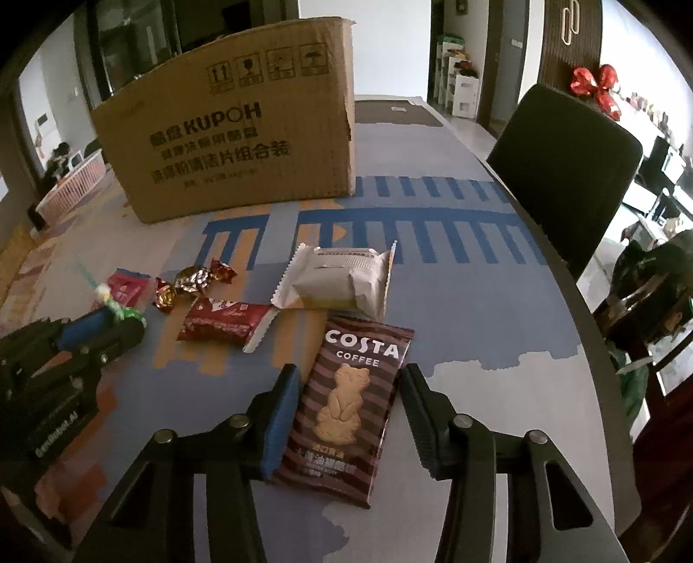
From where this photo was taken, how far away is the surface at (182, 163)? Report lengths in cm. Leave out the unit.
Answer:
17.1
Need to know if the surface at (495, 130) is further from the camera than the surface at (253, 172). (yes/no)
Answer:
yes
Order the brown Costa cookie packet at (351, 403) and the surface at (348, 300) by distance to the camera: which is closest?
Answer:
brown Costa cookie packet at (351, 403)
Give me the range from the camera to the surface at (136, 272). Report lengths in cm. Leave out the unit.
Answer:
17.3
how far is the surface at (253, 172) from the surface at (136, 272) in real life
Report lengths in cm. Leave out the unit.
Answer:
13.2
What's the spatial distance between the surface at (495, 130) and the surface at (182, 163)? Report lengths in cm. Leave out the unit.
Answer:
338.9
At what distance from the camera does the surface at (161, 109) appear? Report lengths in cm. Leave out the unit.
Answer:
12.5
